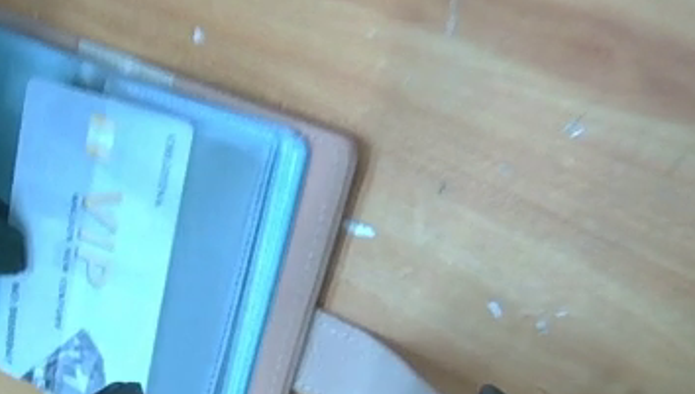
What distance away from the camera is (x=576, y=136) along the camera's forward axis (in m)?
0.172

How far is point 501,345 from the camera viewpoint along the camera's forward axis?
0.586 ft

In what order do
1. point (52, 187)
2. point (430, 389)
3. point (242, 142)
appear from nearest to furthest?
1. point (430, 389)
2. point (242, 142)
3. point (52, 187)

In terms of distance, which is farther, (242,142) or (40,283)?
(40,283)

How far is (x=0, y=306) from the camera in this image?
0.791 feet

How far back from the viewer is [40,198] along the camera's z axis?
0.765 feet

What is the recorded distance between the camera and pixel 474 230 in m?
0.183

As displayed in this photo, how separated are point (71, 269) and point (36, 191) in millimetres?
25

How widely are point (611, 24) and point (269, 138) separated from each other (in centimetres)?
7.9

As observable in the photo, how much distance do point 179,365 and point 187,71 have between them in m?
0.078

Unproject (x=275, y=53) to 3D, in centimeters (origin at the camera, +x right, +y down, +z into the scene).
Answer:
(-1.8, -3.5, 21.4)

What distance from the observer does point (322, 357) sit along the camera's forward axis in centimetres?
19.9

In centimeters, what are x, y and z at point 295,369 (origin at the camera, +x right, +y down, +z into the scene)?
(-1.3, 4.2, 20.4)

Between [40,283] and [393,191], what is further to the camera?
[40,283]

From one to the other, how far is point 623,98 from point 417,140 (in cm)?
4.5

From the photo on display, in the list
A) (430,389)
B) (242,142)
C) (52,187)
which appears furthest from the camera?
(52,187)

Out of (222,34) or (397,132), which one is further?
(222,34)

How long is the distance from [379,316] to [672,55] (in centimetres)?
8.2

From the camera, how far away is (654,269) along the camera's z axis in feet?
0.534

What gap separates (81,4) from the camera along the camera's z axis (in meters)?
0.252

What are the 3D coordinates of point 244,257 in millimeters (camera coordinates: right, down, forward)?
(-25, 15, 204)

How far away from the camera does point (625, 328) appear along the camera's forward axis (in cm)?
16.5
